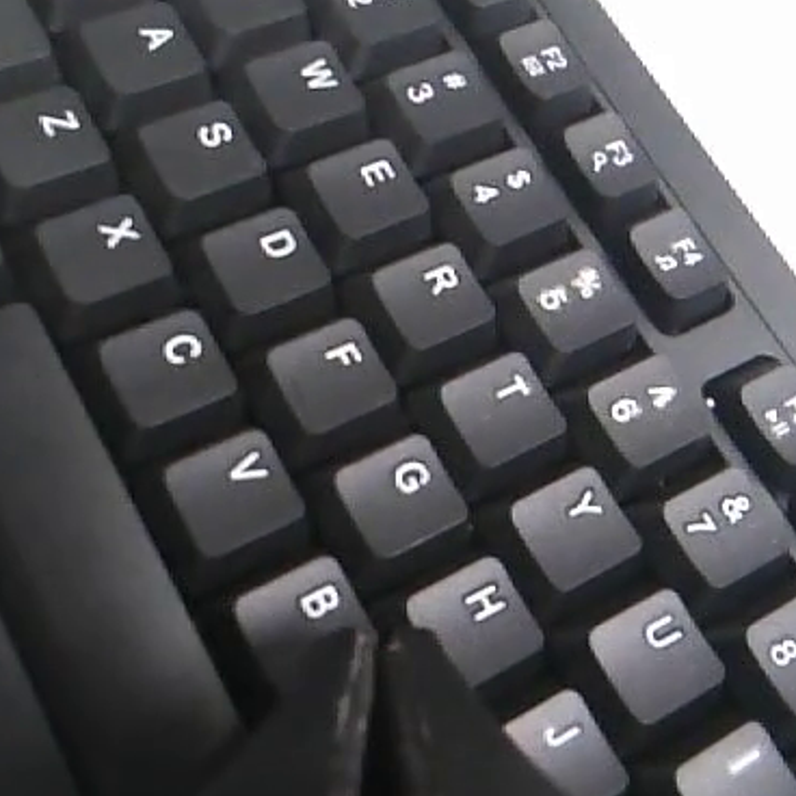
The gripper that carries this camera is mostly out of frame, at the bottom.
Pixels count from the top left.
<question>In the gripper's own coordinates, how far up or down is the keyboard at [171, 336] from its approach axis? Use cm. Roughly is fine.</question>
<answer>4 centimeters up</answer>
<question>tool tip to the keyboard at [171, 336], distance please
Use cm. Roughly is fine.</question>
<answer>about 6 centimeters</answer>
